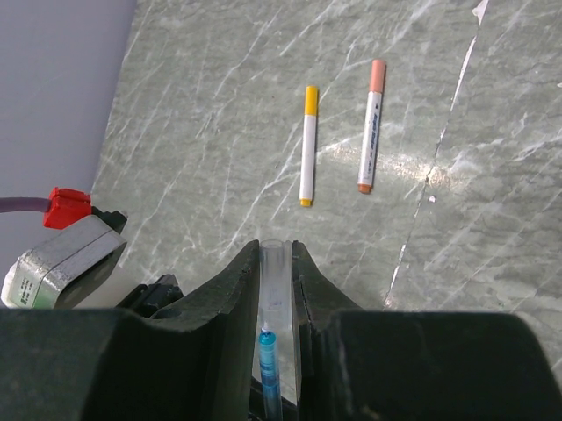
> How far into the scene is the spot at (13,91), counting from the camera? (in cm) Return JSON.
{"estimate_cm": 47.7}
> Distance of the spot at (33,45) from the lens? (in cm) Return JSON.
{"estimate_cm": 48.1}
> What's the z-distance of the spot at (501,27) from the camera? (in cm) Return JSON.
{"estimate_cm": 27.3}
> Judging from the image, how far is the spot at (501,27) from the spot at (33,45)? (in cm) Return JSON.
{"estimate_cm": 57.4}
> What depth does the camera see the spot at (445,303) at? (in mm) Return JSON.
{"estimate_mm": 281}
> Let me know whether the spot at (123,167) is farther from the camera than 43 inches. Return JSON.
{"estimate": false}
